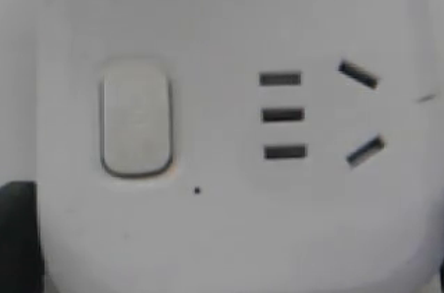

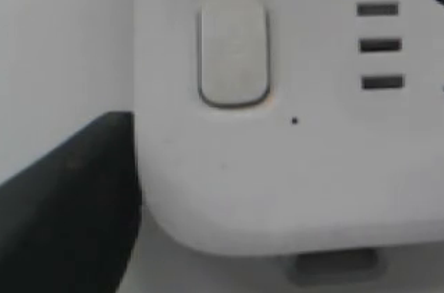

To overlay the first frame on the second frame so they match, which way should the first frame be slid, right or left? Right.
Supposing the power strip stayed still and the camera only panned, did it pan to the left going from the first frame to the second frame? Yes.
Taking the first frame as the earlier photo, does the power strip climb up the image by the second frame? Yes.
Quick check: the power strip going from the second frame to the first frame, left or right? Left.
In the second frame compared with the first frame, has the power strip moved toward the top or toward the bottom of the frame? Toward the top.
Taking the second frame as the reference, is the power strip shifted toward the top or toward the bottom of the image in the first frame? Toward the bottom.
